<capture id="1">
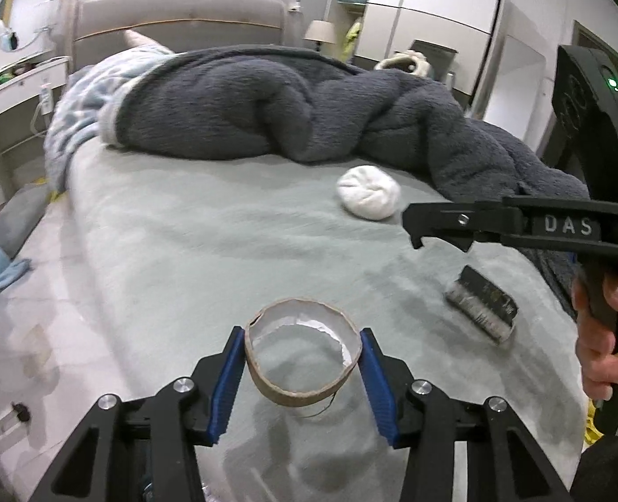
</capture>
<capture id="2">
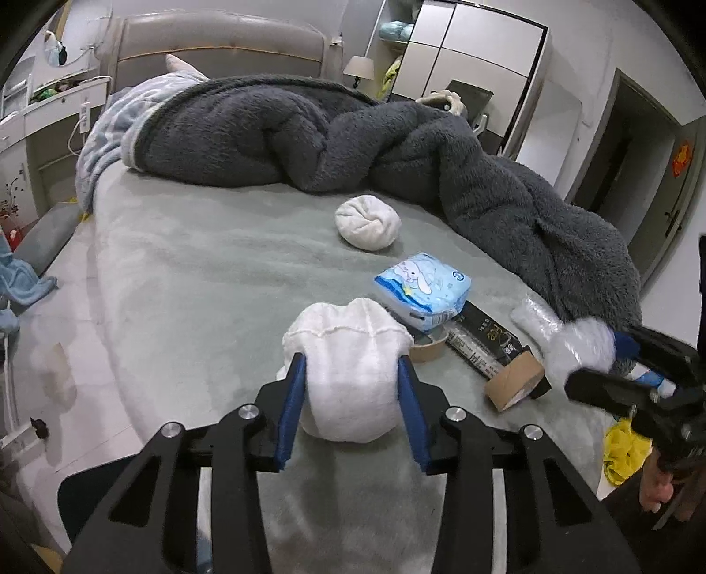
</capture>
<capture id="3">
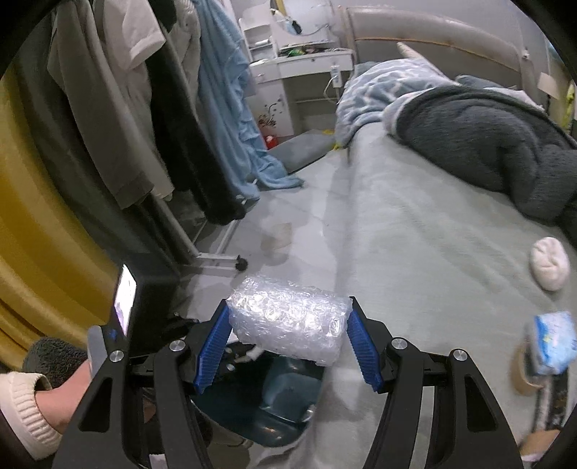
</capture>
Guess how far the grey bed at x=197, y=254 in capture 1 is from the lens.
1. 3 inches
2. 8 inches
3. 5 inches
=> 2.
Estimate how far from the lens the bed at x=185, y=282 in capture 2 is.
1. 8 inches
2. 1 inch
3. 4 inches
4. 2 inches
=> 1.
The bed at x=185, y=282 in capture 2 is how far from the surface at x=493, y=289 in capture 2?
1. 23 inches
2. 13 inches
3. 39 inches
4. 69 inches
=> 2.
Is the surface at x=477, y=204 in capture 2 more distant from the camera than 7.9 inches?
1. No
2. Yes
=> 2.
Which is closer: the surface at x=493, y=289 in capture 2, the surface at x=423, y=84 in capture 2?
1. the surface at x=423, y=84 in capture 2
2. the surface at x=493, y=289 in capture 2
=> 2.
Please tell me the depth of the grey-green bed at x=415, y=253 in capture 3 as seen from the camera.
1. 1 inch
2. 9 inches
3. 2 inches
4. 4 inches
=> 2.
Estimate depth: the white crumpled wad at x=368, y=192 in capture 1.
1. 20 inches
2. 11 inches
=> 2.
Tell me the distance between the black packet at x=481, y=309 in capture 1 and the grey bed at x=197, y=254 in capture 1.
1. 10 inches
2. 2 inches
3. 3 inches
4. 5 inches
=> 1.
